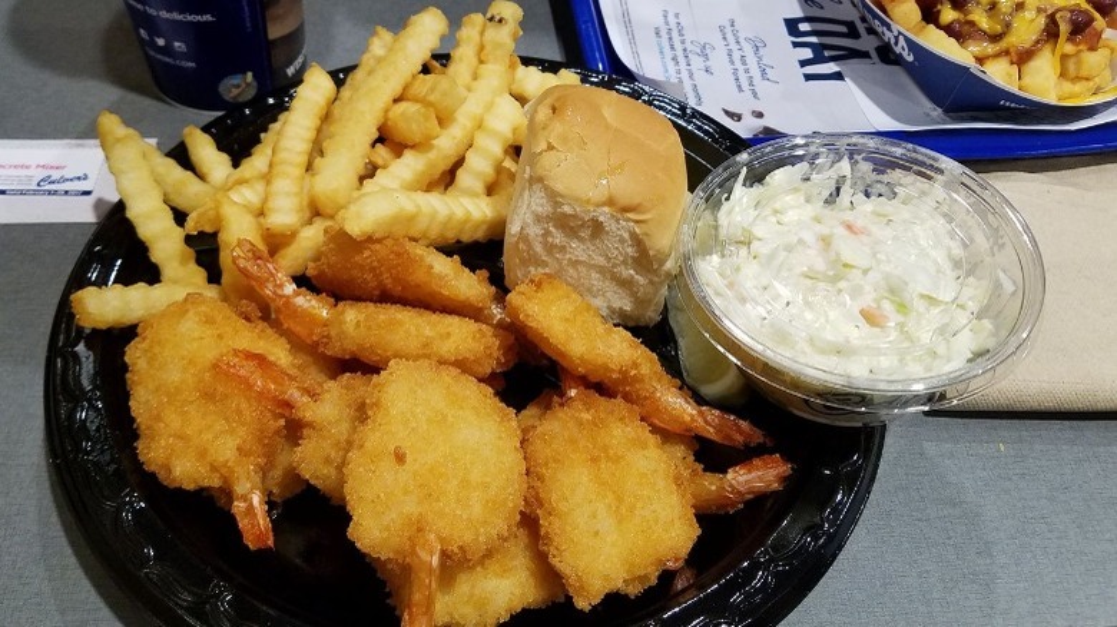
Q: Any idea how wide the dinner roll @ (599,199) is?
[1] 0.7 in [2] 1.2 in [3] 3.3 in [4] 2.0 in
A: 4
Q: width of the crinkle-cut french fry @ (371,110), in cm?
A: 1.1 cm
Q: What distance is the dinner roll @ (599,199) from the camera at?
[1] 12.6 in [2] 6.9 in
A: 1
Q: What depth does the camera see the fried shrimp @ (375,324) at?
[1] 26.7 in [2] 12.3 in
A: 2
